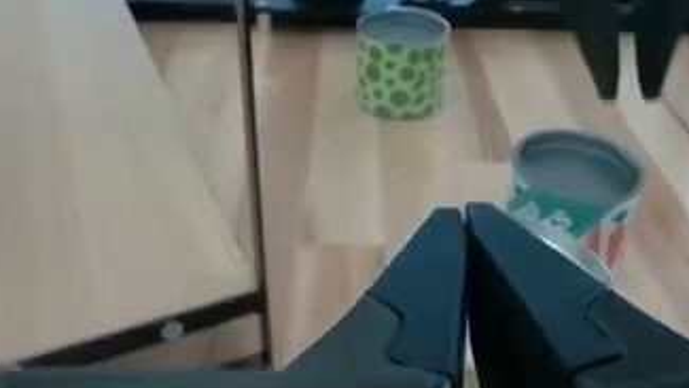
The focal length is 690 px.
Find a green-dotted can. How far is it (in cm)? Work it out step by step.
Location: (401, 32)
Edge pixels: (402, 9), (402, 119)
Span in pixels = 119 − 9 = 110 px
Physical span ≈ 7.9 cm
Distance = focal length × physical span ÷ span in pixels = 690 × 7.9 ÷ 110 = 49.6 cm
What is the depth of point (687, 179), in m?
0.43
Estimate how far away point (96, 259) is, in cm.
27.6
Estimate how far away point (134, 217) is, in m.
0.30
